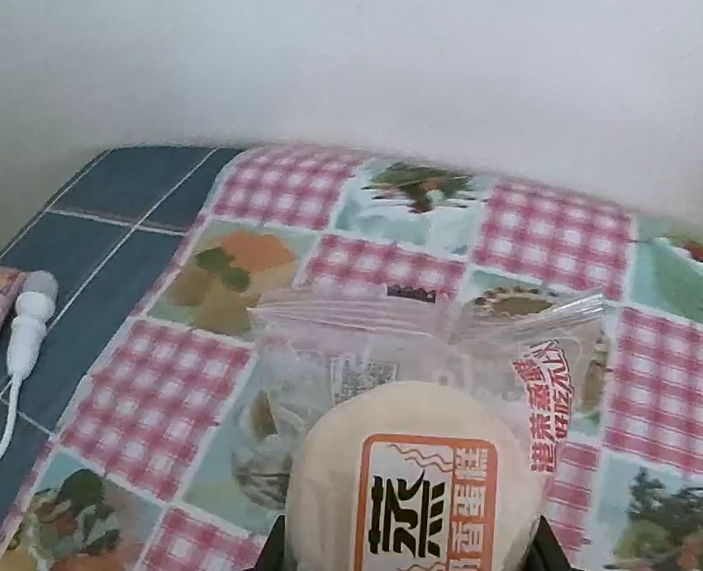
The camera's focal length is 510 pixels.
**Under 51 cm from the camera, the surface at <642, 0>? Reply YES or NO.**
YES.

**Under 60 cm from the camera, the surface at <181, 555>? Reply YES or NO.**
YES.

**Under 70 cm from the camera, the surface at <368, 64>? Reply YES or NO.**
YES.

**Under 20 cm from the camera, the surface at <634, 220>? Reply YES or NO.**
NO.

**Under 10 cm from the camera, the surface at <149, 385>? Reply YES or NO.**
NO.

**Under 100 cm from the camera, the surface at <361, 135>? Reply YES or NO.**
YES.

